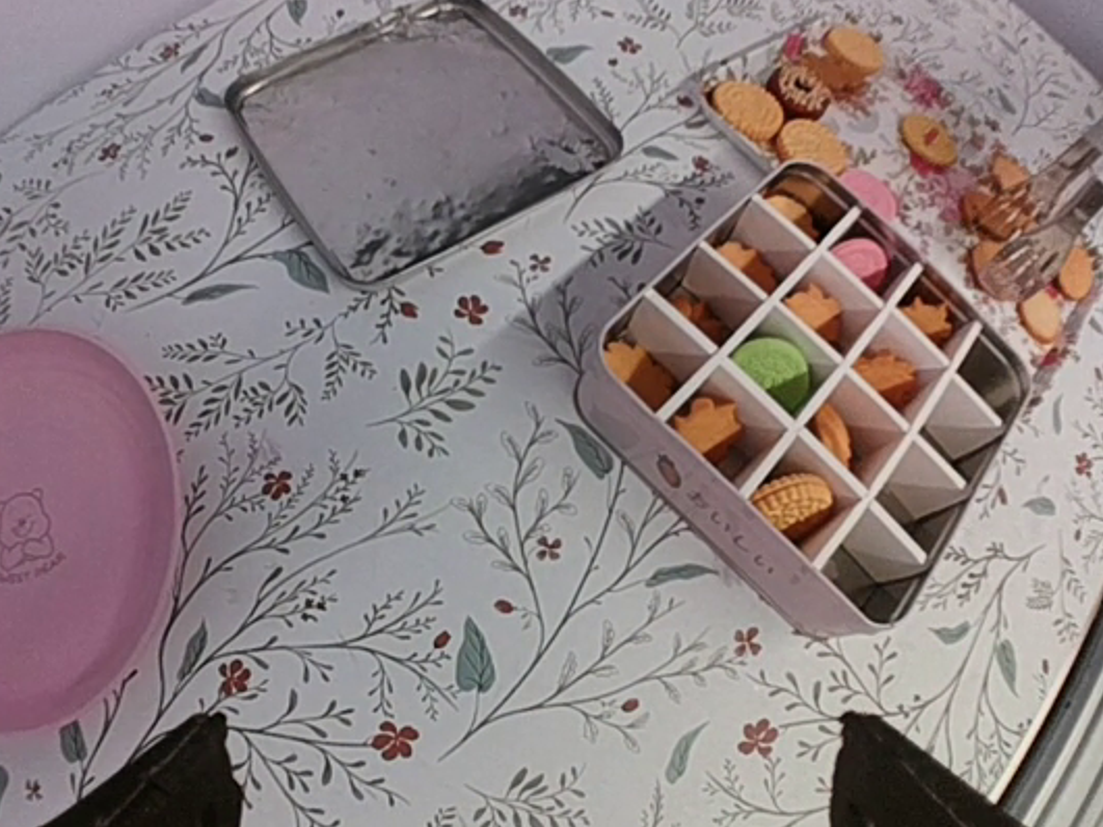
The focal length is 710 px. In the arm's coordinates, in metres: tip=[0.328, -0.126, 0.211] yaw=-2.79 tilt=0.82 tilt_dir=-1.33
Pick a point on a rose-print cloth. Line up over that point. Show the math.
Rose-print cloth: pixel (503, 695)
Spot straight below the gripper: (480, 701)
Offset right in the picture ~ 0.011 m
Offset up in the picture ~ 0.003 m
Picture right, in the arm's axes = (cos(yaw), sin(yaw)) = (cos(-2.79), sin(-2.79)) = (-0.939, -0.344)
Picture up, in the arm's axes = (-sin(yaw), cos(yaw)) = (0.344, -0.939)
Move = offset right * picture right + offset up * picture up = 0.011 * (-0.939, -0.344) + 0.003 * (0.344, -0.939) = (-0.009, -0.007) m
Target = tip + move = (0.328, -0.126) + (-0.009, -0.007) = (0.319, -0.133) m
Distance to move = sqrt((-0.009)**2 + (-0.007)**2) = 0.011 m
Lined up before the move (within 0.02 m)? 0.011 < 0.02, so yes
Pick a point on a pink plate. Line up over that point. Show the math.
Pink plate: pixel (28, 510)
Spot straight below the gripper: (480, 701)
Offset right in the picture ~ -0.226 m
Offset up in the picture ~ 0.071 m
Picture right, in the arm's axes = (cos(yaw), sin(yaw)) = (cos(-2.79), sin(-2.79)) = (-0.939, -0.344)
Picture up, in the arm's axes = (-sin(yaw), cos(yaw)) = (0.344, -0.939)
Move = offset right * picture right + offset up * picture up = -0.226 * (-0.939, -0.344) + 0.071 * (0.344, -0.939) = (0.237, 0.011) m
Target = tip + move = (0.328, -0.126) + (0.237, 0.011) = (0.565, -0.115) m
Distance to move = sqrt(0.237**2 + 0.011**2) = 0.237 m
Lined up before the move (within 0.02 m)? 0.237 >= 0.02, so no
